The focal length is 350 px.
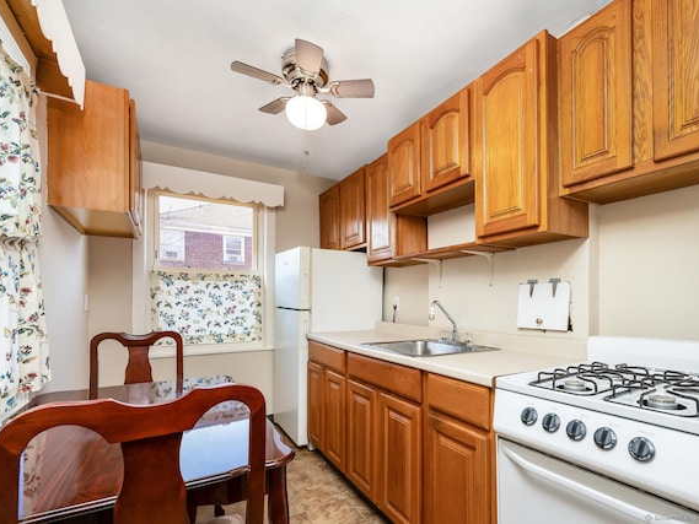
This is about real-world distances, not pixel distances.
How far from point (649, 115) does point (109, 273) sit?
3297mm

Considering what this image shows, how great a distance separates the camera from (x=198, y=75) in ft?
6.50

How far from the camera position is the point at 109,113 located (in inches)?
65.6

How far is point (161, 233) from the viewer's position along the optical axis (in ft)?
9.67

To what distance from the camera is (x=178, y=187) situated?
9.36 feet

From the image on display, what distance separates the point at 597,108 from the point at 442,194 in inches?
31.9

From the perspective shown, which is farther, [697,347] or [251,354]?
[251,354]

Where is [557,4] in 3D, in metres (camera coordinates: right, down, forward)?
(0.88, -1.09, 1.51)

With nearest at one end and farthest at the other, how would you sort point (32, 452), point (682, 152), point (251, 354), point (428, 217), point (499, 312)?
point (32, 452) < point (682, 152) < point (499, 312) < point (428, 217) < point (251, 354)

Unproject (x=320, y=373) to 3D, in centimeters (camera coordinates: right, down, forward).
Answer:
(-21, 80, 248)

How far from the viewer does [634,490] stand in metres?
0.90

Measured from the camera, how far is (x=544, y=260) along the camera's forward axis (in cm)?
182

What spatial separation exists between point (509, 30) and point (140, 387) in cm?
240

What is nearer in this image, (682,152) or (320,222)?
(682,152)

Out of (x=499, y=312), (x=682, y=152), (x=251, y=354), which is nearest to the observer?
(x=682, y=152)

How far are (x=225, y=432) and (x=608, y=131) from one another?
1702 millimetres

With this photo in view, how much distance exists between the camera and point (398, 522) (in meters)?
1.68

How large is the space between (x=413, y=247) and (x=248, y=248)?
165cm

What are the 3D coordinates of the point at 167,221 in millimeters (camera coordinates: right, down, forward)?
(-1577, -351, 2980)

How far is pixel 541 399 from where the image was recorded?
111 centimetres

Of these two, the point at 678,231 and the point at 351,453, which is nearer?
the point at 678,231

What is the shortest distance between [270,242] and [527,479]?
8.91 ft

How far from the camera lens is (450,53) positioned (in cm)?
181
